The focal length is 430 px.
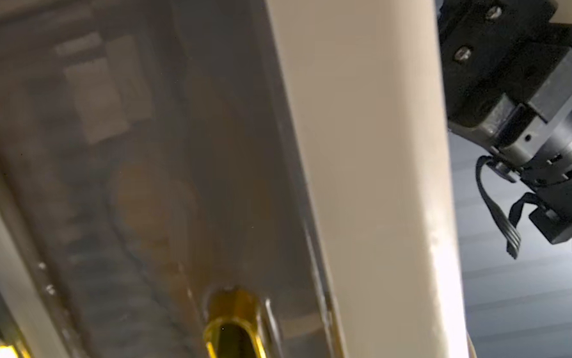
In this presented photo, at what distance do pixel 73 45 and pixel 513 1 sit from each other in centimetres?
20.2

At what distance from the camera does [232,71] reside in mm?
77

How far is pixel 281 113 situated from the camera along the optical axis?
78 mm

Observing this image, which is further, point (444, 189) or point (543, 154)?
point (543, 154)

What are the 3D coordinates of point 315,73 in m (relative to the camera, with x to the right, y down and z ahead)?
(0.005, -0.017, 0.075)

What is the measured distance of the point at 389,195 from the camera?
81 mm

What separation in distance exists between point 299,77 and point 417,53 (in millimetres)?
20

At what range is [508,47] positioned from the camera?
0.208 meters

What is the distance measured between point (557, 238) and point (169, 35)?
10.36 inches

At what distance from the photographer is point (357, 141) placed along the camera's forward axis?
7.8 cm

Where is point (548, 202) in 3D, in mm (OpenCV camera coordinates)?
(146, 12, 254)

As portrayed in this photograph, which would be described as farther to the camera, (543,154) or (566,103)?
(543,154)

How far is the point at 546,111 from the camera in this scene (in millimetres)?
195

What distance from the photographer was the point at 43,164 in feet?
0.276

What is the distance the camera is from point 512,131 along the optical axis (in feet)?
0.663

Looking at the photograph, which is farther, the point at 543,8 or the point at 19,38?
the point at 543,8

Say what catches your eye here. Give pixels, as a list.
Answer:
- gold handle [240,354]
